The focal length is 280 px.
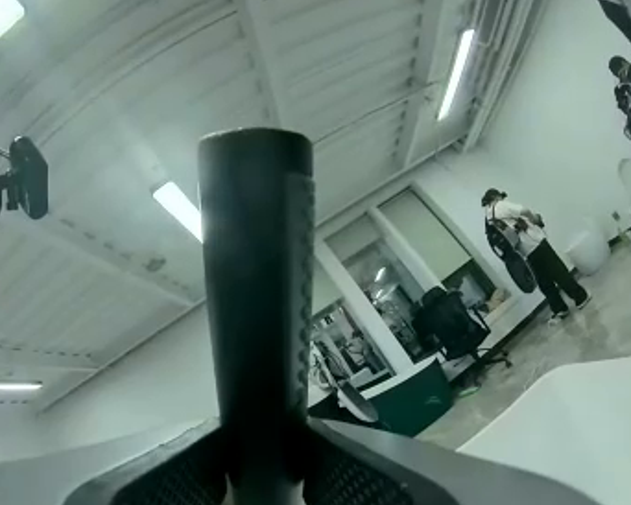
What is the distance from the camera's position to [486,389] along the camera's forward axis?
7.260 ft

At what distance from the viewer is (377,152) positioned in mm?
3422

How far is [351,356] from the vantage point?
10.802 feet

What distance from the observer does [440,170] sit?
3926 mm

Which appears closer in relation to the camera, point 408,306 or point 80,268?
point 80,268

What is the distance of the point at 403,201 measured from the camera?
3.936 metres

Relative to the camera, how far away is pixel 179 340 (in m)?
3.193

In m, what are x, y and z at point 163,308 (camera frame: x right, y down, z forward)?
(-1.943, 0.704, 3.185)

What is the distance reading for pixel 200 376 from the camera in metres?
3.019

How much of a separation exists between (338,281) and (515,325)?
7.376 feet

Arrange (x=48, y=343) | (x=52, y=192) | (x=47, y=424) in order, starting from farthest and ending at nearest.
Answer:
(x=47, y=424)
(x=48, y=343)
(x=52, y=192)

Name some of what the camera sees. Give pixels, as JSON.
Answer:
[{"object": "dark cylinder", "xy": [255, 305]}]

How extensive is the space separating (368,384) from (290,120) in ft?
9.676

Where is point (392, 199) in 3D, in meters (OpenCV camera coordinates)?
(1.087, -0.748, 3.957)

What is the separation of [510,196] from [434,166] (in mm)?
1149

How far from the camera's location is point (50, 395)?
9.067 feet

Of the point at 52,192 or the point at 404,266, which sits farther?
the point at 404,266

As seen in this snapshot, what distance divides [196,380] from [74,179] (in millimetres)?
2647
